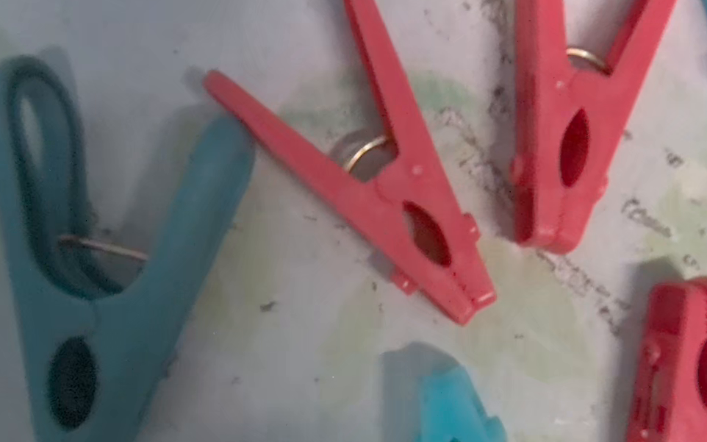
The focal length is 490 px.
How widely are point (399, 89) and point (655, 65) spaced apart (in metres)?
0.05

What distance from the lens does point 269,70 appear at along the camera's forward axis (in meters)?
0.09

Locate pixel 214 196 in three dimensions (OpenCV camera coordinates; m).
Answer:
(-0.020, -0.003, 0.082)

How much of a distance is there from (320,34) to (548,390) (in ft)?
0.24

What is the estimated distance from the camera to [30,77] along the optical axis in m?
0.09

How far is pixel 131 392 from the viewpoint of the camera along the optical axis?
7.9cm

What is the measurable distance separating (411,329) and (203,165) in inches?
1.66

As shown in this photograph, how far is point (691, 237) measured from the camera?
0.287ft

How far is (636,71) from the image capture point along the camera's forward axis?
7.9cm

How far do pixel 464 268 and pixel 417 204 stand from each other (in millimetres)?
12

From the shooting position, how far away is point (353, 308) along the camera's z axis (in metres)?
0.09

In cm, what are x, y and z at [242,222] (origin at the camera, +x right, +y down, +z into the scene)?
(-1.8, 0.1, 9.1)

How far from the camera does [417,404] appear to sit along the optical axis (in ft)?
0.29

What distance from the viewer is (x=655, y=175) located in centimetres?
8.8

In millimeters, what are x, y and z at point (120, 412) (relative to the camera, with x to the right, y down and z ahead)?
(-34, 27, 79)

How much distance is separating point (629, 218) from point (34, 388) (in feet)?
0.34

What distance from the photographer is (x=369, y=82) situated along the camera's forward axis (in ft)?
0.30

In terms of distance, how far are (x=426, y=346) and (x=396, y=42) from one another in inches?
2.00
